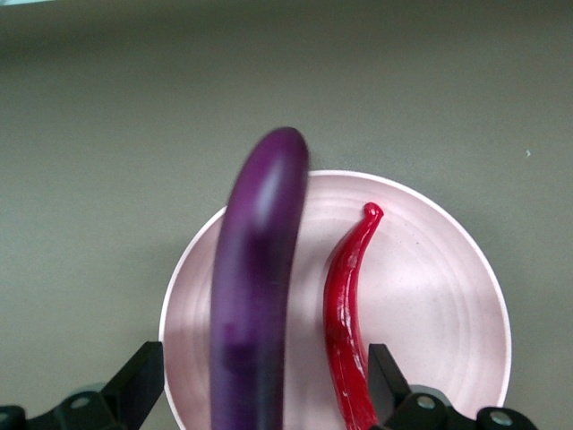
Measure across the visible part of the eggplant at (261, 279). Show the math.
True size ≈ 4.2 cm
Edges: (213, 274), (288, 282)
Apparent size = √((288 - 213)² + (282 - 274)²) = 75 px
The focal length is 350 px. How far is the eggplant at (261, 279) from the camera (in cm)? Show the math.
Distance = focal length · true size / apparent size = 350 · 4.2 / 75 = 19.6 cm
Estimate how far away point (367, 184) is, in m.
0.21
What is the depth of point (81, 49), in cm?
24.2
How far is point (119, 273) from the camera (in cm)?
23.3
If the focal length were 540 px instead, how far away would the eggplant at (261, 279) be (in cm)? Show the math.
Distance = focal length · true size / apparent size = 540 · 4.2 / 75 = 30.2 cm
